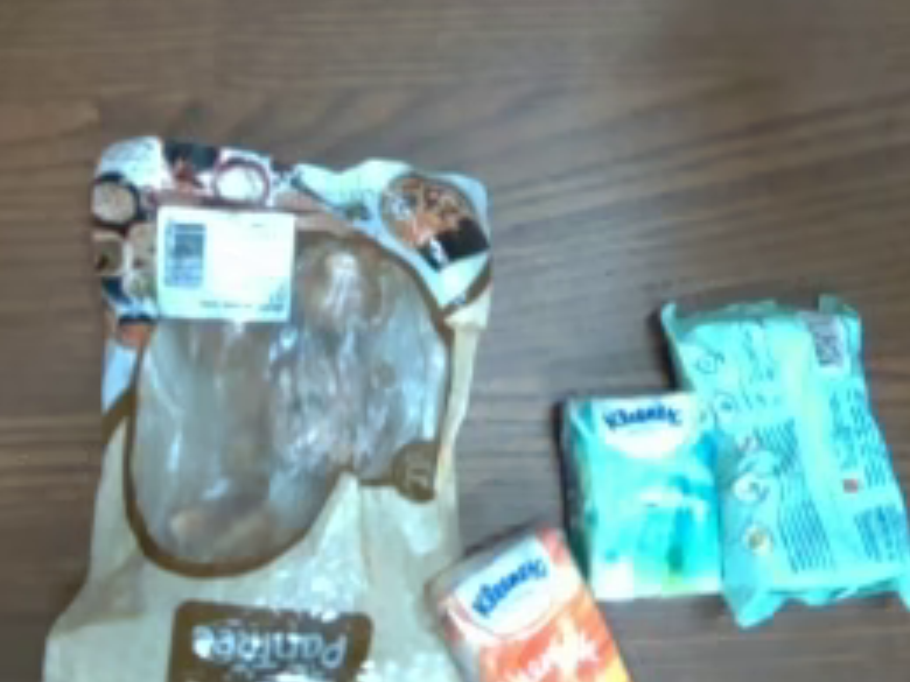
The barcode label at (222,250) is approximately 47 millimeters in width.
